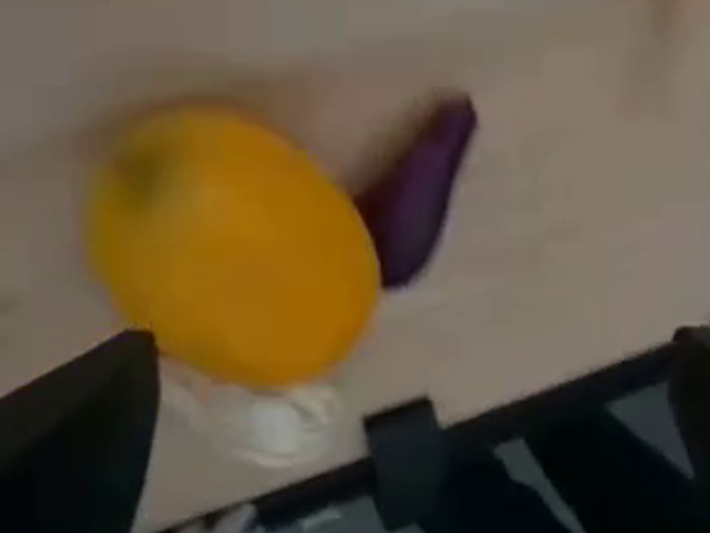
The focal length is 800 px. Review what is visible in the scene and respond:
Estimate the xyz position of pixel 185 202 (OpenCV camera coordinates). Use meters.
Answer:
(-0.035, -0.013, 0.162)

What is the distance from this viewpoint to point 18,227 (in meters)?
0.21

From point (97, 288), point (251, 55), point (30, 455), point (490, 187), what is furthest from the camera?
point (490, 187)

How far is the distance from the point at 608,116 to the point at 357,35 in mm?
89

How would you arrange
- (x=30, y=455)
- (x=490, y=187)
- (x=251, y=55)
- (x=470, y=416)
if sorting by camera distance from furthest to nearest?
(x=470, y=416) > (x=490, y=187) > (x=251, y=55) > (x=30, y=455)

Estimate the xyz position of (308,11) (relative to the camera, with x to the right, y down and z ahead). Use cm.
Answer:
(-1.2, -6.5, 19.9)

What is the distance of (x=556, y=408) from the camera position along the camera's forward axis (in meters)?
0.32

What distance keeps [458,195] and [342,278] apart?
0.243 ft

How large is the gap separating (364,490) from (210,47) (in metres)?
0.18

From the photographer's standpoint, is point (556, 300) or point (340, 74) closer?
point (340, 74)

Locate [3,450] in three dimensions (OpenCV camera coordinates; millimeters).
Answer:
(-30, 16, 69)

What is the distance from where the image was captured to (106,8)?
184 millimetres

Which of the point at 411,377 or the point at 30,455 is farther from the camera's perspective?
the point at 411,377

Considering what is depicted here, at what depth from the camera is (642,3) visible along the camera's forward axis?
0.23 m

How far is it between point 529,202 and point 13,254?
0.15 meters

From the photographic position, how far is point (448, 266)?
26.2cm

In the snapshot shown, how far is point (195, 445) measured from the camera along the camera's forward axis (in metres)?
0.27

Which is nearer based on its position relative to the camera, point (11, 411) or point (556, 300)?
point (11, 411)

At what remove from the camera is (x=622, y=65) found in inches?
9.31

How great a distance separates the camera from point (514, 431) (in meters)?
0.31

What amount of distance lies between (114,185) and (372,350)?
12.8 cm

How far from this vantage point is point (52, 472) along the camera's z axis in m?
0.08

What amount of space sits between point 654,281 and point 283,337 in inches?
6.68
